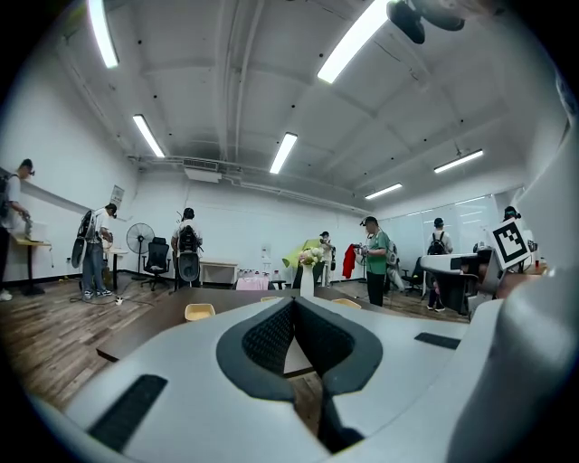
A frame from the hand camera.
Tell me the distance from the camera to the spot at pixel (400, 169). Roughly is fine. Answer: About 11 ft
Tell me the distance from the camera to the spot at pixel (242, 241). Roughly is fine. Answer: About 12 ft
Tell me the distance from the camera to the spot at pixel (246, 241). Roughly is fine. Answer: About 12 ft
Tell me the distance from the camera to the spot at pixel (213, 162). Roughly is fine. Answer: About 9 ft
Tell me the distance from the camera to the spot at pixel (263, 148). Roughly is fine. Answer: About 10 ft
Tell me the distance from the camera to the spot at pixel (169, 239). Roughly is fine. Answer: About 9 ft
